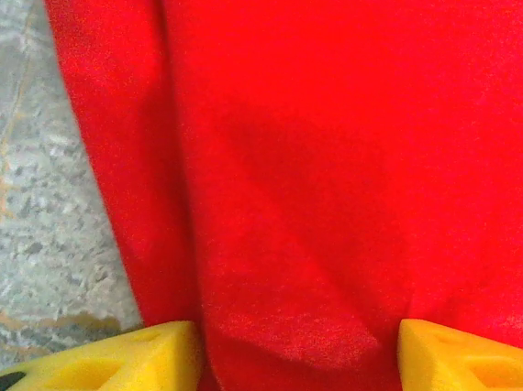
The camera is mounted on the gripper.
How far is the red cloth near <330, 163> beyond where the jaws currently end, along the gripper axis? Use a full sentence.
Answer:
The red cloth near <330, 163> lies ahead of the gripper tips, along the gripper axis, by 1.5 cm.
I'm trying to aim at the red cloth near <330, 163> — tell me the sideways and up/down shift. Use a full sentence.
Answer:
You point straight at the red cloth near <330, 163> after moving 0.9 cm to the right and 4.3 cm up.
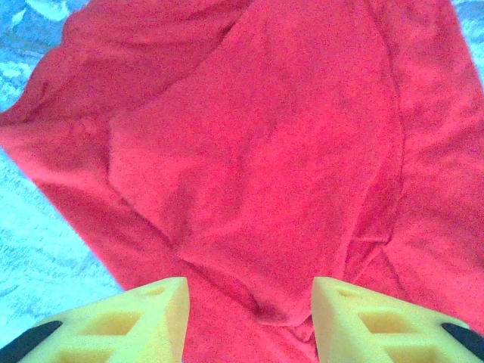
How far is the red cloth near <244, 147> beyond where the jaws currently end, along the gripper axis? Use a full sentence.
Answer:
The red cloth near <244, 147> lies ahead of the gripper tips, along the gripper axis, by 12.5 cm.
I'm trying to aim at the red cloth near <244, 147> — tell me the sideways and up/down shift. Use a full sentence.
Answer:
You point straight at the red cloth near <244, 147> after moving 0.3 cm to the left and 0.5 cm up.
